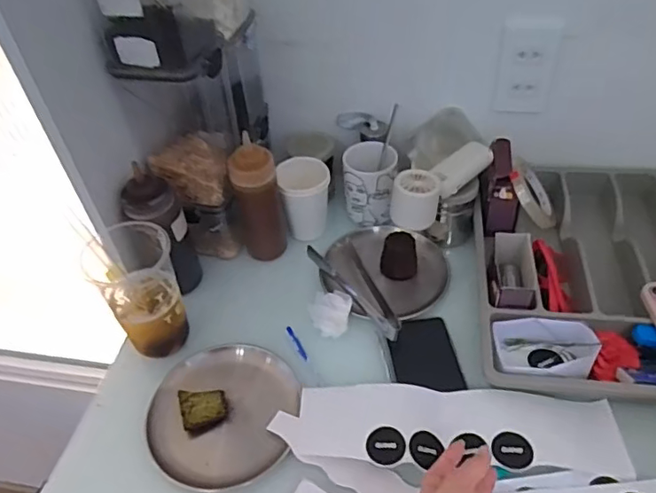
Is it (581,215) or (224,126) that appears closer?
(224,126)

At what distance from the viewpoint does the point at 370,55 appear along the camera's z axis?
0.742m

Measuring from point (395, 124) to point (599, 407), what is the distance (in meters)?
0.445

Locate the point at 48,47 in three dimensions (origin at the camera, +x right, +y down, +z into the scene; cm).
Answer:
(-25.3, -18.0, 49.4)

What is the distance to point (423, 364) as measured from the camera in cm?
61.5

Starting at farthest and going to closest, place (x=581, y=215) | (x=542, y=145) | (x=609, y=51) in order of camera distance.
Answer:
(x=542, y=145), (x=609, y=51), (x=581, y=215)

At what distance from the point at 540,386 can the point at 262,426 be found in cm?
29.2

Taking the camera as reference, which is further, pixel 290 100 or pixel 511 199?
pixel 290 100

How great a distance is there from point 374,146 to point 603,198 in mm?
318

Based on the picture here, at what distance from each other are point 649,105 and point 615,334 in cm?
47.2

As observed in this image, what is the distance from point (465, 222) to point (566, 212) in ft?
0.457

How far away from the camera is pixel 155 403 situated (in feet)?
1.958

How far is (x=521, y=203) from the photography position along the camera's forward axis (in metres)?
0.705

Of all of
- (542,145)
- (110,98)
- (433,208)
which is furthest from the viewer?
(542,145)

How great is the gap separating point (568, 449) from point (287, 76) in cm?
57.4

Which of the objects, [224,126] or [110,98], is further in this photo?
[224,126]

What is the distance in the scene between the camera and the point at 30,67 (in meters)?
0.481

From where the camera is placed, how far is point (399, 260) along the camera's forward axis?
70.0cm

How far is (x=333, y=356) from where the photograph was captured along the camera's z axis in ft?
2.074

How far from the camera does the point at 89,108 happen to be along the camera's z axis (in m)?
0.563

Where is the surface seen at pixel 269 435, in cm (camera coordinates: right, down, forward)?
(-6.2, 19.9, 57.3)

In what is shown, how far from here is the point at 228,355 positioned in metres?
0.590

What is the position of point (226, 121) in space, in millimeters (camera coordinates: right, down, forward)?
(-123, -151, 664)
